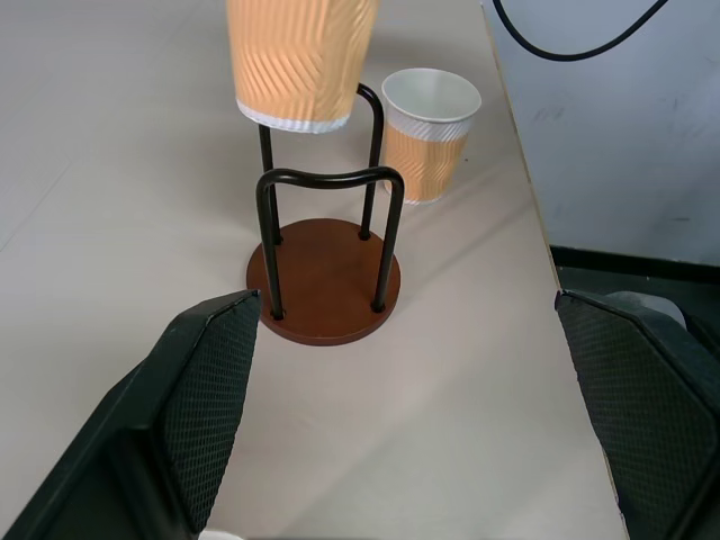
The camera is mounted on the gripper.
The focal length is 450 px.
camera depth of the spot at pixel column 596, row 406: 9 cm
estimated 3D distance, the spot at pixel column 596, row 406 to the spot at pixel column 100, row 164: 40 cm
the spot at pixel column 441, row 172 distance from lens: 34 cm
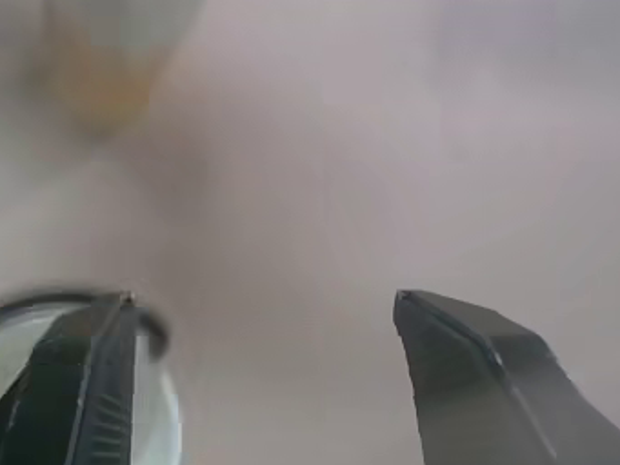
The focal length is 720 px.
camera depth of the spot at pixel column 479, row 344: 8 cm
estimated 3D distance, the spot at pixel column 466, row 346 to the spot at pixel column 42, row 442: 5 cm
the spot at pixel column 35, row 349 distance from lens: 7 cm
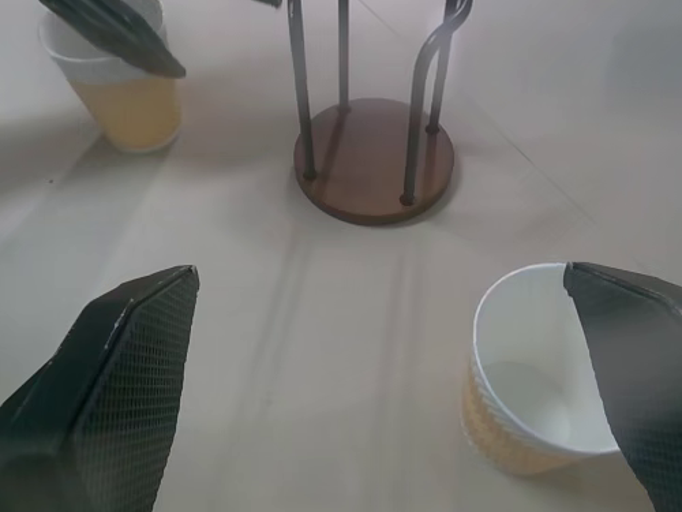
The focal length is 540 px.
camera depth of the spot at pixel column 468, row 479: 25 cm
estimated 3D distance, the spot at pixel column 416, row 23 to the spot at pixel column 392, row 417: 32 cm
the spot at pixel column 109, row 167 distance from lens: 35 cm
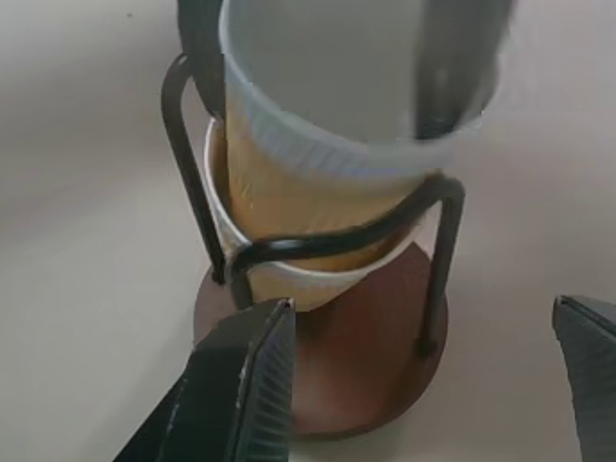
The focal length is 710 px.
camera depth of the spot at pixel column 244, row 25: 18 cm
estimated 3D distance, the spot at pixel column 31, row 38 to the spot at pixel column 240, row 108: 23 cm
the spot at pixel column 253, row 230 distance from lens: 22 cm
